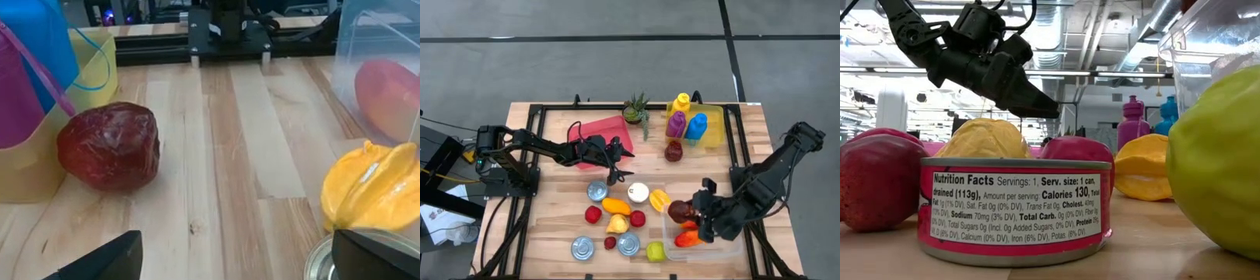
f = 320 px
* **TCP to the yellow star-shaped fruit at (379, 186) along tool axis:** 11.3 centimeters
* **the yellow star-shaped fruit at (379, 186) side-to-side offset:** right: 10.5 centimeters
